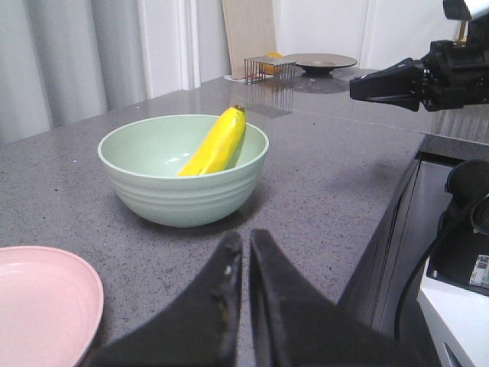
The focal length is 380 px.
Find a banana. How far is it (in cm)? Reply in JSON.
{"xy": [212, 156], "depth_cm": 47.7}
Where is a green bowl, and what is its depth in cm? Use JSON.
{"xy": [143, 154], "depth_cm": 50.9}
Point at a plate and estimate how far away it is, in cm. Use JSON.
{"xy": [51, 290], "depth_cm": 34.0}
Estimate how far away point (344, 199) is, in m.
0.532
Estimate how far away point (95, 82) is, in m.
0.820
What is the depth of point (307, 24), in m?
1.291
